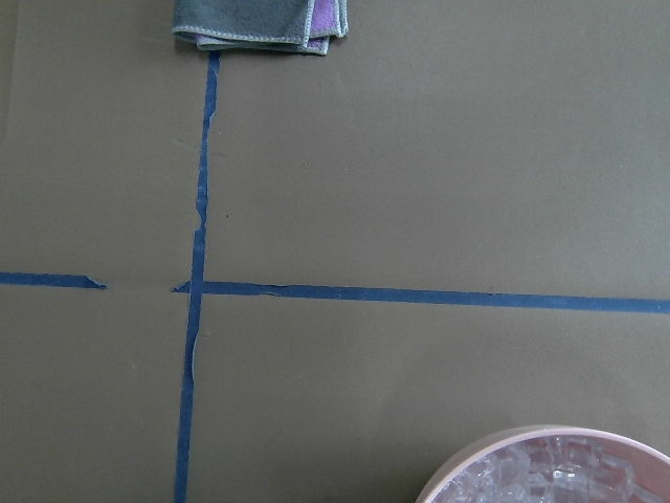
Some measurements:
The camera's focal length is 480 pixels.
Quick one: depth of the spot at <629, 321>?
36.5 cm.
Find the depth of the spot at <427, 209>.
38.2 cm.
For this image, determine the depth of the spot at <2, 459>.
38.4 cm.
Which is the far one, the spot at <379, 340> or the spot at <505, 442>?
The spot at <379, 340>.
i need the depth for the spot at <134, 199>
39.7 cm.
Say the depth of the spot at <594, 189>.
37.5 cm.
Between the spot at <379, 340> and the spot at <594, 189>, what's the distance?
20.3 cm.
